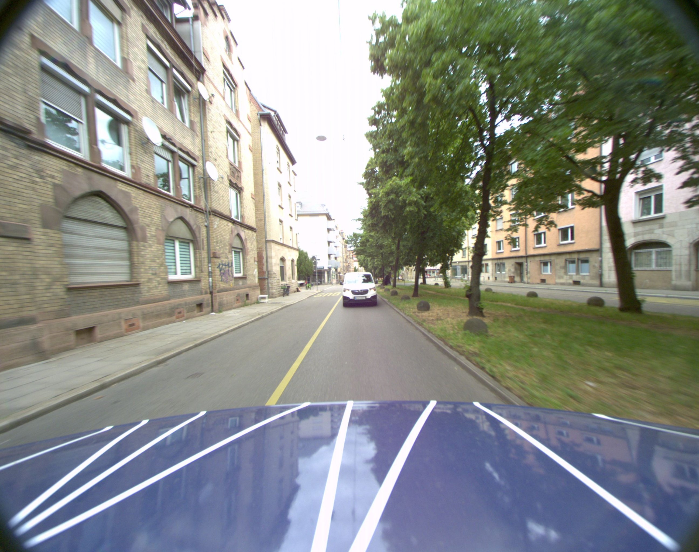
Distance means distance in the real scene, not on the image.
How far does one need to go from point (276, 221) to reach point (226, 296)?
10263 millimetres

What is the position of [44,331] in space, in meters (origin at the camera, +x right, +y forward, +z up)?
(-6.59, 5.28, -1.14)

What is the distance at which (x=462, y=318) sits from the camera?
818 cm

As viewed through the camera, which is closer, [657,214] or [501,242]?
[657,214]

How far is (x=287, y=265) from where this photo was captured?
23.7m

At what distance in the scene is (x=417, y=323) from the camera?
26.4ft

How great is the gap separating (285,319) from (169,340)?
14.1 ft

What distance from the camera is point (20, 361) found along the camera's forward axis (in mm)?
4704

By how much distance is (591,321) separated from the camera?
23.8 feet

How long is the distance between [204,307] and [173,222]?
3.75 meters

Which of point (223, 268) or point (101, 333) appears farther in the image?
point (223, 268)

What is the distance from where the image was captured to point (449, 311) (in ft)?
31.4

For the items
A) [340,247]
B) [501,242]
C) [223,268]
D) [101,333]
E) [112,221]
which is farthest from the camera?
[340,247]

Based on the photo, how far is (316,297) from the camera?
21.0 meters

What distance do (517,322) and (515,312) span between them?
181 cm

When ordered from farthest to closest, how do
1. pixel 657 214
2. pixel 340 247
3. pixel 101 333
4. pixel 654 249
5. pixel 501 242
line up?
pixel 340 247, pixel 501 242, pixel 657 214, pixel 654 249, pixel 101 333

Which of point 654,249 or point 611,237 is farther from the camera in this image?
point 654,249

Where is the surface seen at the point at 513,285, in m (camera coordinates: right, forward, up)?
(17.18, 25.91, -0.76)

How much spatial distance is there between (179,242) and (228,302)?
12.4 ft

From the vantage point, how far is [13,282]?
15.3ft

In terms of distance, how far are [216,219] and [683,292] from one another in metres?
25.6

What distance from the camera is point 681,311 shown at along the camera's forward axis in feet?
31.1

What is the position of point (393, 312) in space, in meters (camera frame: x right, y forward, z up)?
(1.91, 11.09, -1.52)
